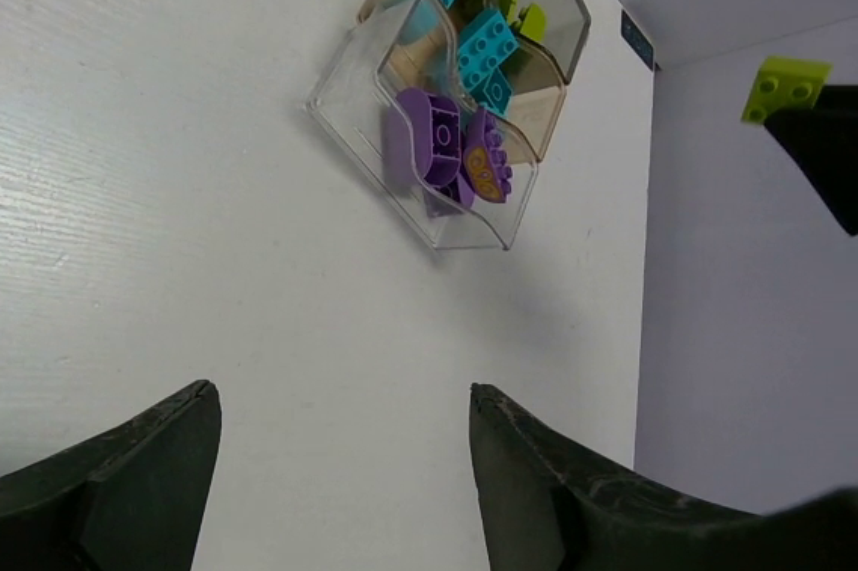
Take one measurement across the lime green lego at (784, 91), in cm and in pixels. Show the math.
True span ≈ 3.3 cm
Edge pixels: (756, 81), (814, 102)
Apparent span = √((814 − 756)² + (102 − 81)²) = 62 px
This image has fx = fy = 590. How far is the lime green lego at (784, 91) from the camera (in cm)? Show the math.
Depth = focal length × true span ÷ apparent span = 590 × 3.3 ÷ 62 = 31.4 cm
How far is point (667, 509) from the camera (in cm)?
6.9
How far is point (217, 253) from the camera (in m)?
0.33
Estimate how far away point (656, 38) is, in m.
0.77
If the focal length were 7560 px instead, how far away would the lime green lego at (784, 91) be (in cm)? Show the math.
Depth = focal length × true span ÷ apparent span = 7560 × 3.3 ÷ 62 = 402.4 cm
